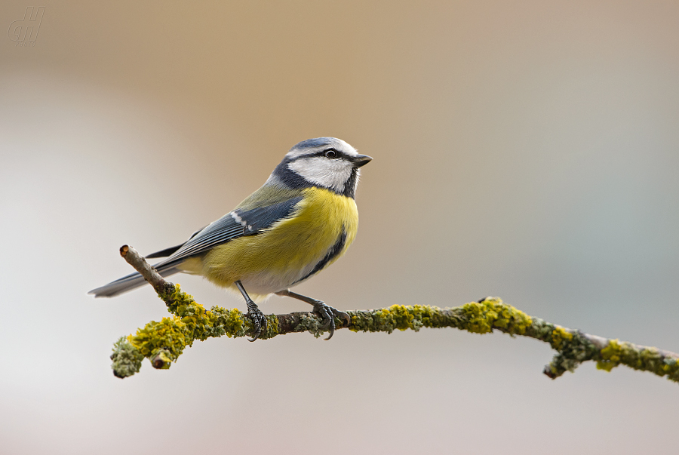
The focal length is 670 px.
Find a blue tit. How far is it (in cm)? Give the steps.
Pixel: (274, 232)
Edge pixels: (96, 296), (370, 160)
Size in the image = √((370 − 96)² + (296 − 160)²) = 306 px
Actual size ≈ 10.6 cm
Distance = focal length × actual size ÷ size in the image = 670 × 10.6 ÷ 306 = 23.2 cm
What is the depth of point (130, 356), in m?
0.142
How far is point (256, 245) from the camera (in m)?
0.223
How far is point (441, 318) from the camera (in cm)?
18.2
